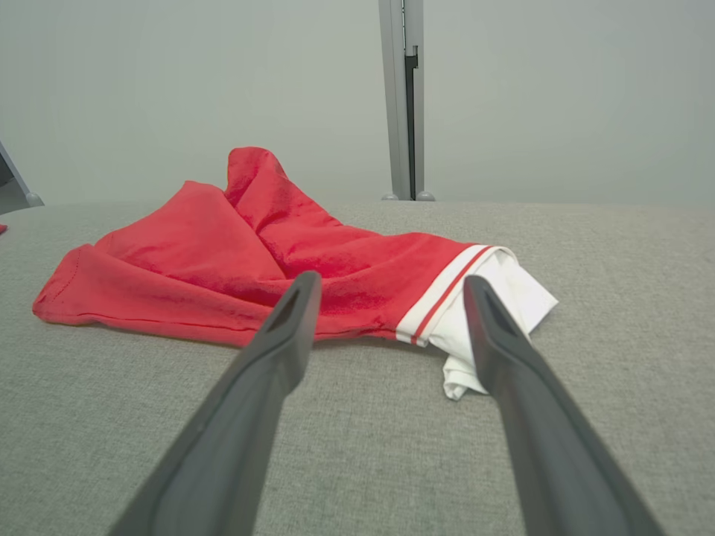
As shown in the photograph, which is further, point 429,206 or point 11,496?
point 429,206

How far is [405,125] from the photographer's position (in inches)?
26.00

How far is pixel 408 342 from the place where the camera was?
212mm

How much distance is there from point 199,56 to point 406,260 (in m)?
0.662

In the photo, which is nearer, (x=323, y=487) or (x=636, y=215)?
(x=323, y=487)

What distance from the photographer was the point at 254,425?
0.067 metres

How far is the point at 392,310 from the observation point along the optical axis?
0.715 ft

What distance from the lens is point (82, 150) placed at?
870mm

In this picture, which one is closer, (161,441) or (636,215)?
(161,441)

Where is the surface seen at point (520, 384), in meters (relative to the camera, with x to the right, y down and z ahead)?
(0.032, 0.023, 0.069)

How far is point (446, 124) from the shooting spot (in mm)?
641

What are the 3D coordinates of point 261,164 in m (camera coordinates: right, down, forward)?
(-0.095, -0.104, 0.371)

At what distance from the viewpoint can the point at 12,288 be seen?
348mm

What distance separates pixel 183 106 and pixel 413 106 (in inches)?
17.89

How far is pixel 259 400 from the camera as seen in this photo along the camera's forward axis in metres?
0.071

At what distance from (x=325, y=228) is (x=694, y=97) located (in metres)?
0.629

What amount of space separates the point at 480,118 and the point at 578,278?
0.452 m

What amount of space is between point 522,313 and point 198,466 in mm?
201

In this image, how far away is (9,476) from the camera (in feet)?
0.641

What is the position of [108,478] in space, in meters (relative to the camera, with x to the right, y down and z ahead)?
(-0.123, 0.104, 0.187)

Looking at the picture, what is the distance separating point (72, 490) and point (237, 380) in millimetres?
183

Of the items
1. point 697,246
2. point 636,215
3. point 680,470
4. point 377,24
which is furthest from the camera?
point 377,24

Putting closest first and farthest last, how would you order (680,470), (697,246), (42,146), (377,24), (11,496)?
(680,470)
(11,496)
(697,246)
(377,24)
(42,146)
